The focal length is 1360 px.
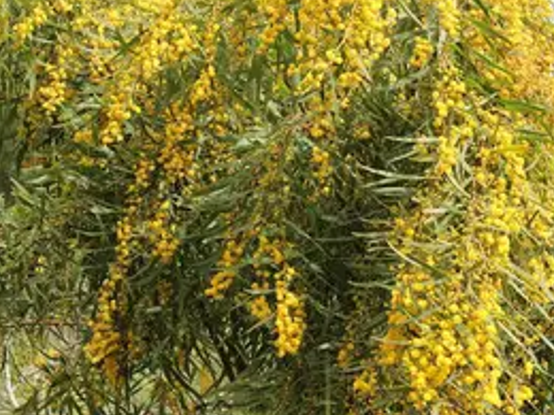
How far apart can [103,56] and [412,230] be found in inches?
42.1

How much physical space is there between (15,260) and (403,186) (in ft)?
3.88

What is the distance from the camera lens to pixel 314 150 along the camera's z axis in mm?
2335

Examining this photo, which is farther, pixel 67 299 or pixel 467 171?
pixel 67 299

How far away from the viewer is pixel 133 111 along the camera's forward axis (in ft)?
8.95

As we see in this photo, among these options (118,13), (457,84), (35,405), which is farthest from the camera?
(35,405)

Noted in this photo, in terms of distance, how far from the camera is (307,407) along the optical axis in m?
2.45

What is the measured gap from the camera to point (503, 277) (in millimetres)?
2169

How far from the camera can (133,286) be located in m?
2.85

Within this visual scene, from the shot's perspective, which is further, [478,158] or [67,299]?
[67,299]

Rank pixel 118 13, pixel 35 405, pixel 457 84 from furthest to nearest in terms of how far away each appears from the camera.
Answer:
pixel 35 405 → pixel 118 13 → pixel 457 84

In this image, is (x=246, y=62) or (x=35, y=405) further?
(x=35, y=405)

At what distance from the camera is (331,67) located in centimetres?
210

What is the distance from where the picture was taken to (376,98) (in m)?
2.36

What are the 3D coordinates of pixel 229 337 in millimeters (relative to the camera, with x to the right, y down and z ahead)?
(-104, 282, 2952)

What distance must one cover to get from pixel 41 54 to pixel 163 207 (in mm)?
563

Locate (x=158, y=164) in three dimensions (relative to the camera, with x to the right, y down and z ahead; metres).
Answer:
(-0.24, -0.09, 2.79)

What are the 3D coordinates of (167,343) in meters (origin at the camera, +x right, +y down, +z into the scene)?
(-0.24, 0.29, 2.93)

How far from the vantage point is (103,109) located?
2.81 metres

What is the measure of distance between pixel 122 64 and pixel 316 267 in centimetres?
63

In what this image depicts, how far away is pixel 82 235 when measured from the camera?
3054 millimetres

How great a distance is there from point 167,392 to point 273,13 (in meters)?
1.31

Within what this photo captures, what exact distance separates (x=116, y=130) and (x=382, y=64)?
52cm
